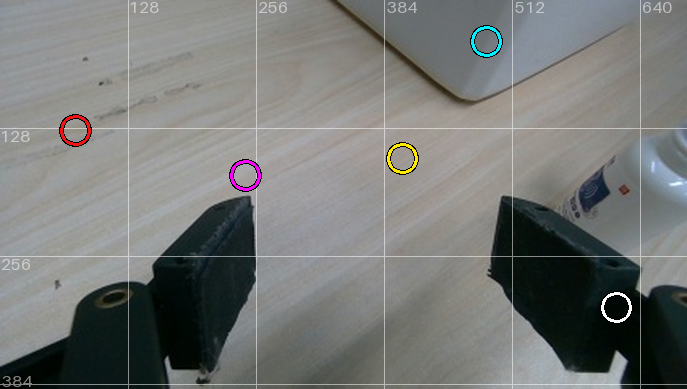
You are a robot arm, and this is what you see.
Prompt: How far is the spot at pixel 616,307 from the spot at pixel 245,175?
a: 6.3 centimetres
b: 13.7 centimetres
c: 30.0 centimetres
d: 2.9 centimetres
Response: b: 13.7 centimetres

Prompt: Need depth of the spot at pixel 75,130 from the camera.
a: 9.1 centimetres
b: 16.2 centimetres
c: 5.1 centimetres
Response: b: 16.2 centimetres

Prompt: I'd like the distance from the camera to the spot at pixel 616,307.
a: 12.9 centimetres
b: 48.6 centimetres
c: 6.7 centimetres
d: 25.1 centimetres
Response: c: 6.7 centimetres

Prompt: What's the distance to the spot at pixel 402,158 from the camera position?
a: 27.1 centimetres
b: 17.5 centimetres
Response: b: 17.5 centimetres

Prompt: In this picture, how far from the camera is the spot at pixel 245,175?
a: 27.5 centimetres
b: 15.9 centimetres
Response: b: 15.9 centimetres

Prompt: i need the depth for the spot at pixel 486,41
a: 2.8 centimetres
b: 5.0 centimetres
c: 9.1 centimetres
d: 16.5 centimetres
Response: d: 16.5 centimetres

